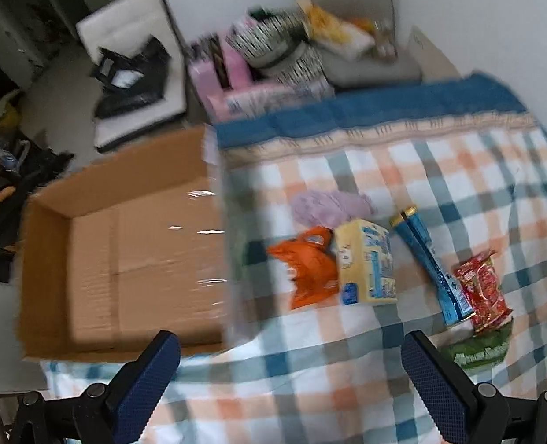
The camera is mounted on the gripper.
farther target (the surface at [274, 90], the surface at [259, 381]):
The surface at [274, 90].
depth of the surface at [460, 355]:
224 mm.
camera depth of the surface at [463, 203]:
321 mm.
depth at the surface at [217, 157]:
289 mm.
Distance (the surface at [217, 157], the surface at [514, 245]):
447 mm.
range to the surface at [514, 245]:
295 mm.
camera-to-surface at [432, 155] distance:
355 mm.
